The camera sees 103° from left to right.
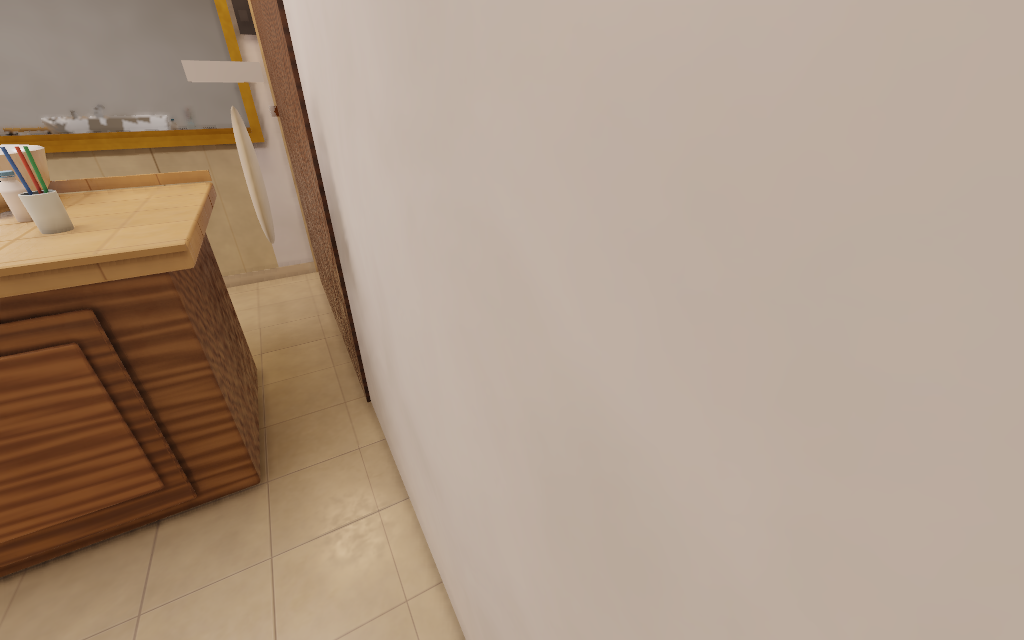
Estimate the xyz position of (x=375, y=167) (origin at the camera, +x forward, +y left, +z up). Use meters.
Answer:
(0.614, 0.205, 0.229)

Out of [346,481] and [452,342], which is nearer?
[452,342]

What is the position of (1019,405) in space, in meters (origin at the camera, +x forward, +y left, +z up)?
(0.095, -0.118, -0.020)

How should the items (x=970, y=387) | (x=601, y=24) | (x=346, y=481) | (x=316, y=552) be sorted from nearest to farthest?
(x=970, y=387) < (x=601, y=24) < (x=316, y=552) < (x=346, y=481)

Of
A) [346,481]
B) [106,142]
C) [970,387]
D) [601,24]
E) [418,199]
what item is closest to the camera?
[970,387]

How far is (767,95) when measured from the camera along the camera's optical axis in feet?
0.414

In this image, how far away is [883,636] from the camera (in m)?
0.135

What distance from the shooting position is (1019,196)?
0.088 meters

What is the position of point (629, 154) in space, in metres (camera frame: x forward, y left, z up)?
(0.180, -0.052, 0.073)

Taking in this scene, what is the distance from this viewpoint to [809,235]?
0.125 m

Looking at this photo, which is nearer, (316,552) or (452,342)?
(452,342)

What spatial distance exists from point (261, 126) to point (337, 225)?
1867 mm

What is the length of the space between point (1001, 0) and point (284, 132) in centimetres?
282.6

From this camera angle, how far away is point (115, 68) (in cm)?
212.1

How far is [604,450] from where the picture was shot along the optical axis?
0.254 metres

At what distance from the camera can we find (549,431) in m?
0.315

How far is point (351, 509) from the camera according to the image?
51.19 inches

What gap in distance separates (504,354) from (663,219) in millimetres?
210

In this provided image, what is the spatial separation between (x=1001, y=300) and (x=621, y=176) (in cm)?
12.7

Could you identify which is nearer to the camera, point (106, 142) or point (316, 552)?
point (316, 552)

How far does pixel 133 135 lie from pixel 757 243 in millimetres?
3160

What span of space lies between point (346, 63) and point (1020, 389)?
753mm

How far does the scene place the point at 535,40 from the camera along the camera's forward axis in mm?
217
